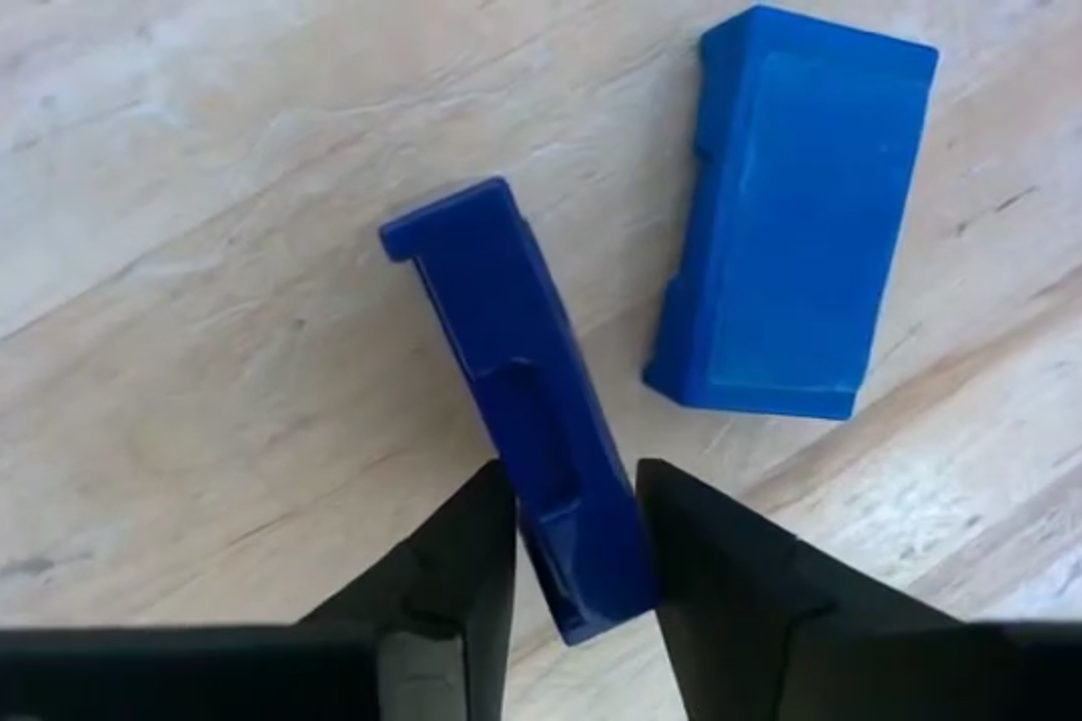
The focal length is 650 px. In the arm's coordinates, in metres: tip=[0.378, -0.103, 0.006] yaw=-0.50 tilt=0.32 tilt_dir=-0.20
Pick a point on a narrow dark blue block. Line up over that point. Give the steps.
Narrow dark blue block: pixel (519, 393)
Going straight down, the gripper lands at: (572, 480)
Error right in the image ≈ -0.017 m
Error up in the image ≈ 0.024 m
Image right, in the arm's axes = (cos(yaw), sin(yaw)) = (cos(-0.50), sin(-0.50)) = (0.878, -0.479)
Image up, in the arm's axes = (-sin(yaw), cos(yaw)) = (0.479, 0.878)
Move = error right × image right + error up × image up = -0.017 × (0.878, -0.479) + 0.024 × (0.479, 0.878) = (-0.003, 0.029) m
Goal = tip + move = (0.378, -0.103) + (-0.003, 0.029) = (0.375, -0.074) m
Distance to move = √((-0.003)² + 0.029²) = 0.029 m
Already lined up (within 0.02 m)? 0.029 ≥ 0.02, so no
